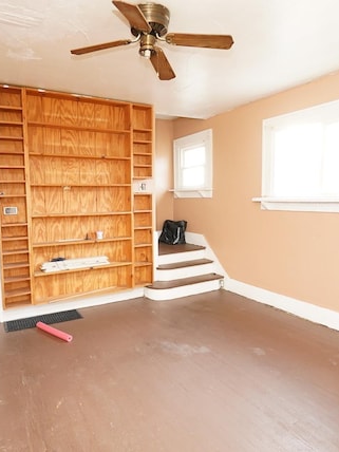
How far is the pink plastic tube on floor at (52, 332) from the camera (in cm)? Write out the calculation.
Edge pixels: (36, 324), (72, 340)
Real span ~ 39.5 cm
Span in the image = sqrt((72 - 36)**2 + (340 - 324)**2) = 39 px
Focal length ~ 290 px
Depth = focal length * real span / span in the image = 290 * 39.5 / 39 = 293.7 cm
